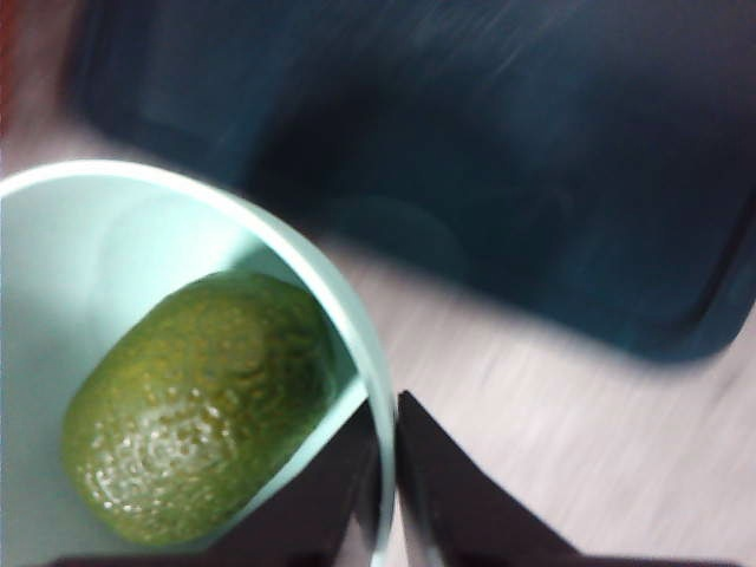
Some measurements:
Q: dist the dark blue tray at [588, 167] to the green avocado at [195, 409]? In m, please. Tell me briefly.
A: Estimated: 0.142 m.
